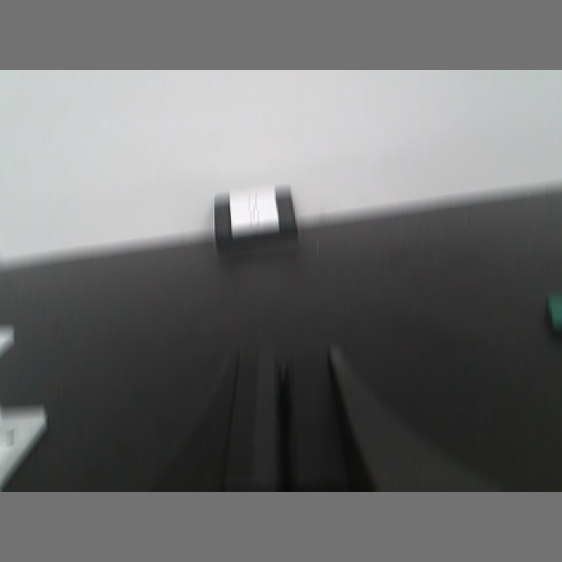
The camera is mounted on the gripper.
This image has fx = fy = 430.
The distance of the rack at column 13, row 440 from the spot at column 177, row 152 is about 56.0 cm.
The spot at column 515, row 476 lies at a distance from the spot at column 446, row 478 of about 27.4 cm.
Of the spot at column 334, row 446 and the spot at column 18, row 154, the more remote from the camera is the spot at column 18, row 154.
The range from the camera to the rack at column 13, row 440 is 35.6 cm.
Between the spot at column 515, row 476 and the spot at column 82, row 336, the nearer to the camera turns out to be the spot at column 515, row 476.
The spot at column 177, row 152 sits 79.1 cm from the camera.
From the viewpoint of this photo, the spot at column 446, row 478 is 6.6 cm away.
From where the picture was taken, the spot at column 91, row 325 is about 54.4 cm away.
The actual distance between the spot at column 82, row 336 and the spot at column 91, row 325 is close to 2.5 cm.
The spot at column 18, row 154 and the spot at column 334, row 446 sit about 87.1 cm from each other.
